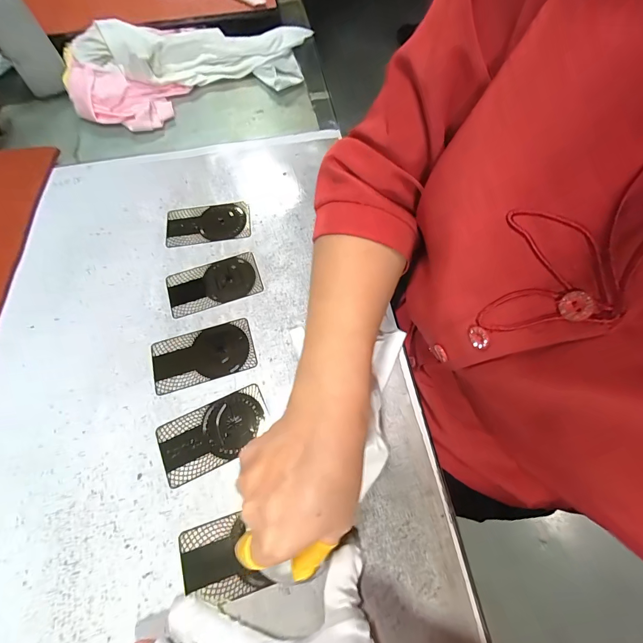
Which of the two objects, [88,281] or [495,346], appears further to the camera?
[88,281]

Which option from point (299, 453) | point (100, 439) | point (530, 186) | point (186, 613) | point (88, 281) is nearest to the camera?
point (530, 186)

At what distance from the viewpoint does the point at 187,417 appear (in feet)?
0.920

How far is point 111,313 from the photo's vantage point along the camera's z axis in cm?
32.6

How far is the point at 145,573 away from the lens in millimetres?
237

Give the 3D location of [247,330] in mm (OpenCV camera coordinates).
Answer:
(-66, 8, 313)

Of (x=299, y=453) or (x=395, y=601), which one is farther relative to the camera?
(x=395, y=601)

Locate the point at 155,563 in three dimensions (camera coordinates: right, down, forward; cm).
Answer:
(-11.4, 16.5, 23.9)

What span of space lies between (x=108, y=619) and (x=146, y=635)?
0.028 m

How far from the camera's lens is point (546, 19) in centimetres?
12.9

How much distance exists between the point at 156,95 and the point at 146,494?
478 mm

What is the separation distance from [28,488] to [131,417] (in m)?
0.083

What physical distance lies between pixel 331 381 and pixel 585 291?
12.9 cm

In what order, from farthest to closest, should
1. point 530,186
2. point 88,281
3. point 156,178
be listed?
1. point 156,178
2. point 88,281
3. point 530,186

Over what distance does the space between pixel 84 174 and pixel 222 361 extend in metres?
0.302

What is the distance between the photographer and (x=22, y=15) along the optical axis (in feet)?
1.397

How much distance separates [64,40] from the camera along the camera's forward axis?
492 mm

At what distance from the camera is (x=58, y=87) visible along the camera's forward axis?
0.492 metres

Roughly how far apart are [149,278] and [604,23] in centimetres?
35.1

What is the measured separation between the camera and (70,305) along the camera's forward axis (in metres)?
0.329

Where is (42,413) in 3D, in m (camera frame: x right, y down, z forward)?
(-0.227, 0.075, 0.285)

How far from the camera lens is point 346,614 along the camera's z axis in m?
0.202

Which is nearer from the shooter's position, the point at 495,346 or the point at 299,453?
the point at 495,346
